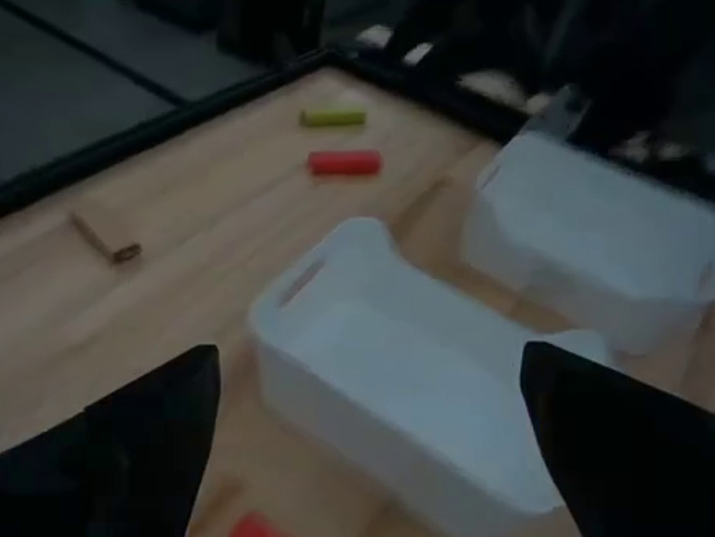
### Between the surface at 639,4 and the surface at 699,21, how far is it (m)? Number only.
0.057

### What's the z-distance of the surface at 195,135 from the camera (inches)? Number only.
22.4

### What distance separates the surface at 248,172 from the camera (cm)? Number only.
53.8

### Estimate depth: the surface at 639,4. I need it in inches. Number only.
21.2

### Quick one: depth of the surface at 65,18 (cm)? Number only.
256.0

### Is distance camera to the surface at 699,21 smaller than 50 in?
yes

